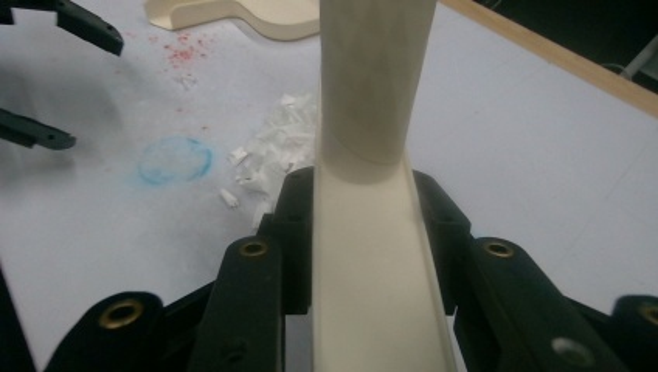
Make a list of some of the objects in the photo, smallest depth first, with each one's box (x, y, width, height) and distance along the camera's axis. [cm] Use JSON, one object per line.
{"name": "white paper scrap", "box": [253, 202, 19, 27], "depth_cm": 21.8}
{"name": "white paper scrap", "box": [220, 189, 19, 20], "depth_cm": 21.8}
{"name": "white paper scrap", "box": [228, 146, 20, 20], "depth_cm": 24.4}

